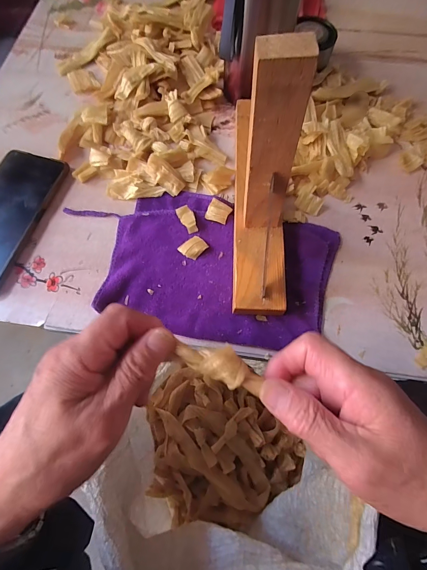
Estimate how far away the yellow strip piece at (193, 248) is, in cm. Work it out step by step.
Edges: (184, 256), (202, 239)
Real size ~ 2.5 cm
Size in pixels = sqrt((202 - 184)**2 + (256 - 239)**2) = 25 px
Focal length ~ 310 px
Distance = focal length * real size / size in pixels = 310 * 2.5 / 25 = 31.0 cm
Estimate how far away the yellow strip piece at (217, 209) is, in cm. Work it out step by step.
Edges: (219, 200), (209, 220)
Real size ~ 2.4 cm
Size in pixels = sqrt((219 - 209)**2 + (220 - 200)**2) = 22 px
Distance = focal length * real size / size in pixels = 310 * 2.4 / 22 = 33.8 cm
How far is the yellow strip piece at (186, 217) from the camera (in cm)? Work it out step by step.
Edges: (181, 206), (195, 232)
Real size ~ 3.1 cm
Size in pixels = sqrt((195 - 181)**2 + (232 - 206)**2) = 30 px
Distance = focal length * real size / size in pixels = 310 * 3.1 / 30 = 32.0 cm
